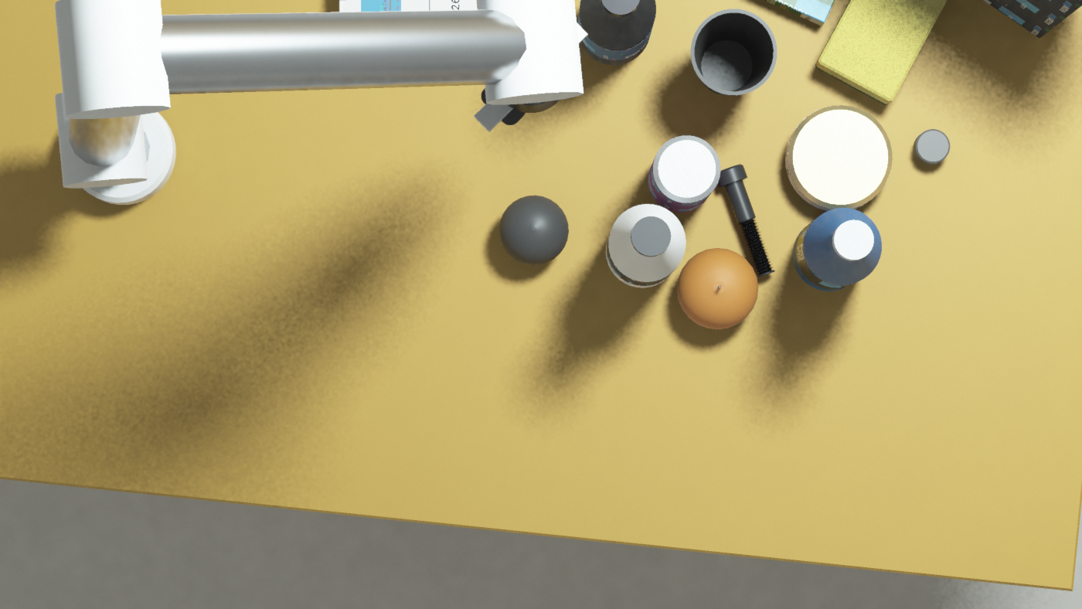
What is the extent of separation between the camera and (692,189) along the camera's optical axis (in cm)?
280.4

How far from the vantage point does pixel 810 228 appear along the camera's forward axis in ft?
9.18

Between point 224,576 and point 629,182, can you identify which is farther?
point 224,576

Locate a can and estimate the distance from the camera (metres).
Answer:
(684,174), 2.805 metres

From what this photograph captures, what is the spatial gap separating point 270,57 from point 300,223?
66.0 cm

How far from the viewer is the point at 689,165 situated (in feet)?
9.20

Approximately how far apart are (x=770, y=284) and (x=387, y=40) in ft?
2.24

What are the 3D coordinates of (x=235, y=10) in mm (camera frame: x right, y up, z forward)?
(-250, 241, 2943)

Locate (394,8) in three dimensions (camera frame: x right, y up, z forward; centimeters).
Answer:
(-11.9, 23.9, 291.0)

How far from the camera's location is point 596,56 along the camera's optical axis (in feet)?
9.54

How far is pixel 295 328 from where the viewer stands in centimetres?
293.4

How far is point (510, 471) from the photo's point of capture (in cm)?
293.0

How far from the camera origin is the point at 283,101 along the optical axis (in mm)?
2941

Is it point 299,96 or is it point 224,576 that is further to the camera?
point 224,576

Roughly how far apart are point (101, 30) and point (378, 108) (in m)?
0.74

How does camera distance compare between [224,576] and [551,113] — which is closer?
[551,113]

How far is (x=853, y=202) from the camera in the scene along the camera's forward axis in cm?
290.3

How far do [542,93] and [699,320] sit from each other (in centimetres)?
52.7
